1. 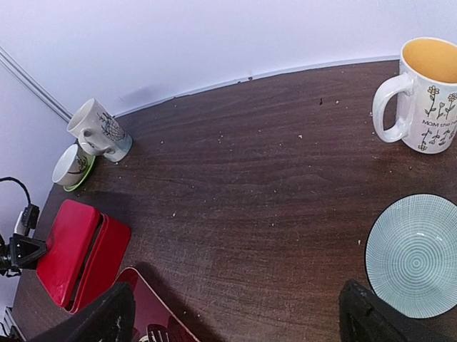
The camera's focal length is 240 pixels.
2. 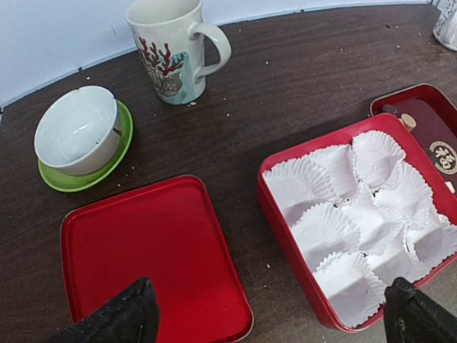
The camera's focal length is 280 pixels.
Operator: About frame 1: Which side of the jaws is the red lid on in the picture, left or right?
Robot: left
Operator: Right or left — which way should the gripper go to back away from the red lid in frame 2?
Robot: right
